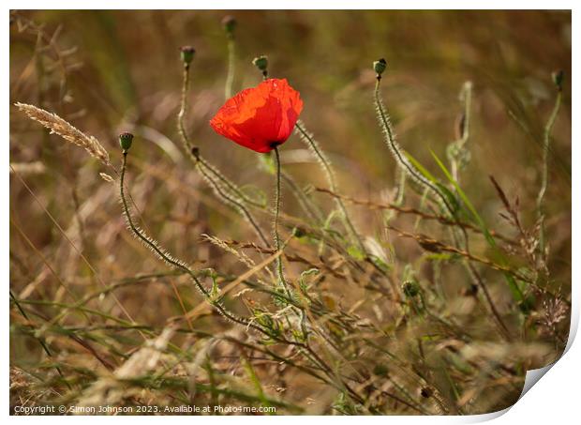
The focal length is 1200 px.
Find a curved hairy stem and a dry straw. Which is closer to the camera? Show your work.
Curved hairy stem: pixel (439, 200), depth ≈ 98.7 cm
Dry straw: pixel (66, 131), depth ≈ 83.5 cm
Comparison: 83.5 < 98.7
Answer: dry straw
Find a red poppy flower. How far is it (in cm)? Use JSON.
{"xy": [260, 115], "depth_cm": 84.8}
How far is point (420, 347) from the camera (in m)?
0.908
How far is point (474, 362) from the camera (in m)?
0.947
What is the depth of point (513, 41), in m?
1.299
